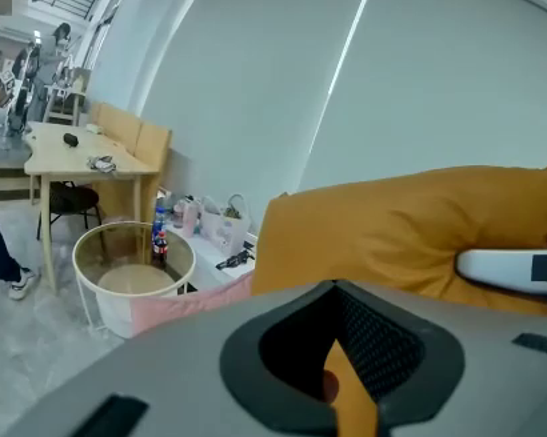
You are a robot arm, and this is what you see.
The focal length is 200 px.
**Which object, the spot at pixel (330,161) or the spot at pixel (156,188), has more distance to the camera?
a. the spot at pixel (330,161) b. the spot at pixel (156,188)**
b

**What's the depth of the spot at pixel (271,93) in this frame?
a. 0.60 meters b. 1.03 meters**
b

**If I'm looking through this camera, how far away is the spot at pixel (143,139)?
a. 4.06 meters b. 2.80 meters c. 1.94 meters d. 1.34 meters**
d

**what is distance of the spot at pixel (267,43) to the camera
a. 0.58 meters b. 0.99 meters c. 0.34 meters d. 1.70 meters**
b

